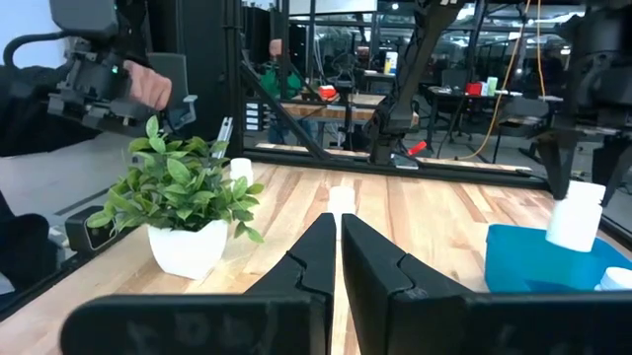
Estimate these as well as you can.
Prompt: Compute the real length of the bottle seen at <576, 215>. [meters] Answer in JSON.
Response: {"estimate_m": 0.070}

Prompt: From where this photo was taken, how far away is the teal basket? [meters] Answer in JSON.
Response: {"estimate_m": 0.387}

